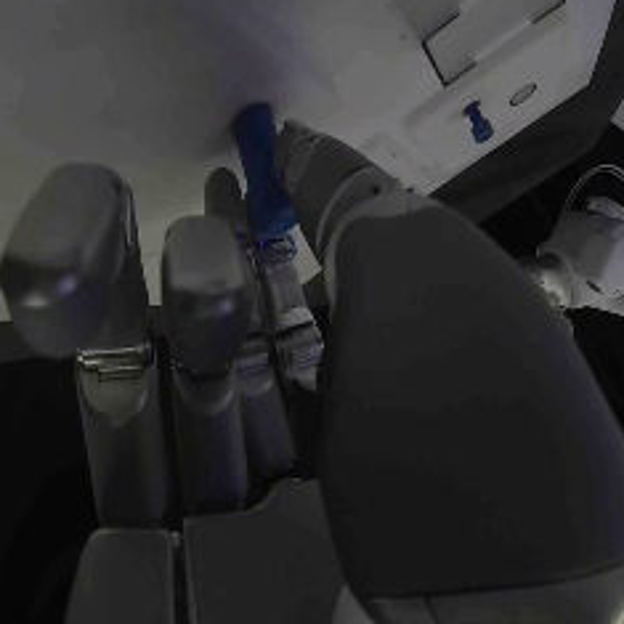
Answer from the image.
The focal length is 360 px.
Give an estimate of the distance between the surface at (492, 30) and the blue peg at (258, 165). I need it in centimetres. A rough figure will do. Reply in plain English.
In the real scene, the surface at (492, 30) and the blue peg at (258, 165) are separated by 11 centimetres, point to point.
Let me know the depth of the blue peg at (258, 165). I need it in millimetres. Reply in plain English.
In camera coordinates, the blue peg at (258, 165) has a depth of 121 millimetres.
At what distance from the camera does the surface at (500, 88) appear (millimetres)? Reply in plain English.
Along the camera's viewing axis, the surface at (500, 88) is 187 millimetres out.
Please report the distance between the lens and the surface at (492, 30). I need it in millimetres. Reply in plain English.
The camera is separated from the surface at (492, 30) by 116 millimetres.
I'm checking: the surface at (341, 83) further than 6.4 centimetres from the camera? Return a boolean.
True
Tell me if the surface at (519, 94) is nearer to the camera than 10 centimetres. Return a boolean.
False
